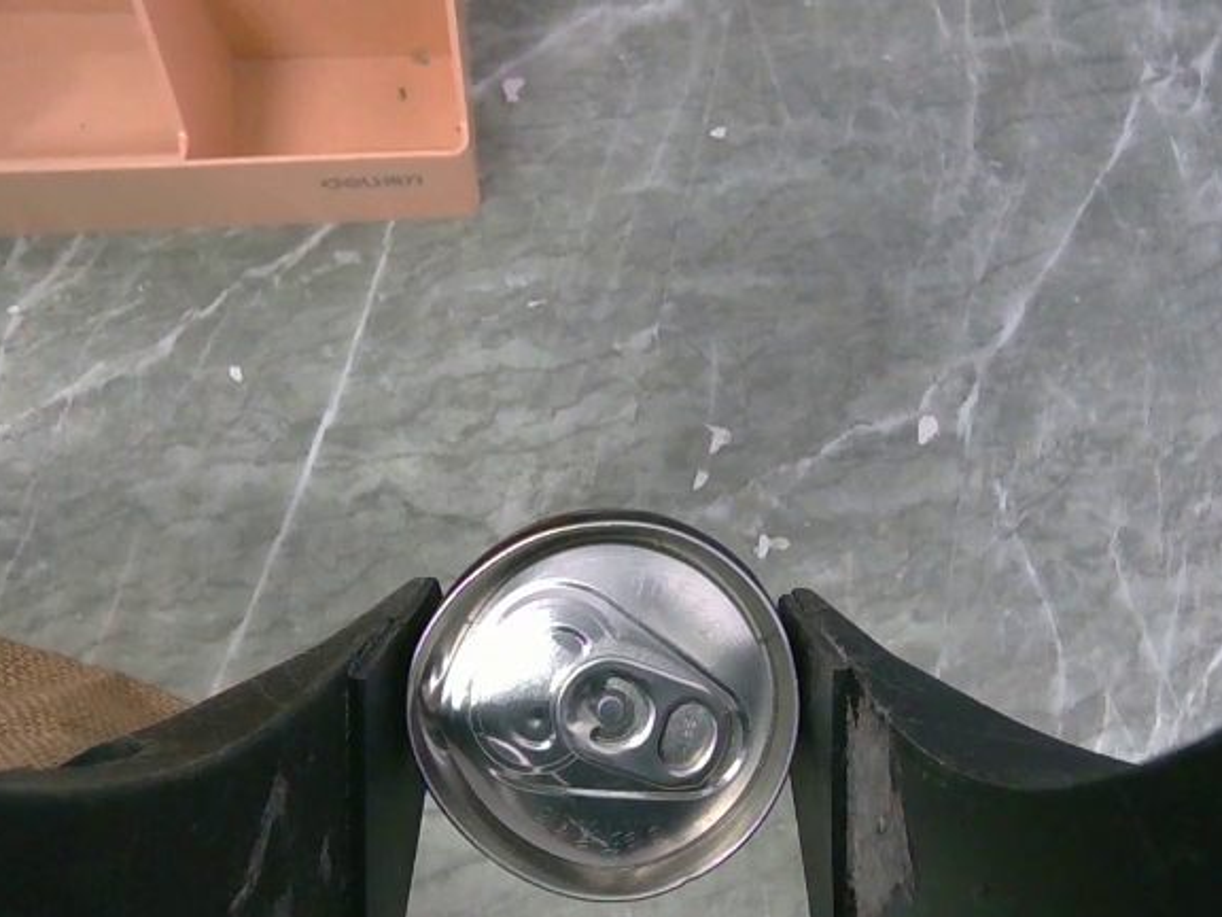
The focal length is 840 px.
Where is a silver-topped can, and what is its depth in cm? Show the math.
Pixel: (603, 695)
Edges: (471, 841), (744, 567)
Size in pixels = √((744 − 471)² + (841 − 567)²) = 387 px
Real size ≈ 5.5 cm
Depth = focal length × real size ÷ size in pixels = 840 × 5.5 ÷ 387 = 11.9 cm
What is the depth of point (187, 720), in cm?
8.6
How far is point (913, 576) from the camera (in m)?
0.30
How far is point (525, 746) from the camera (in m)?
0.12
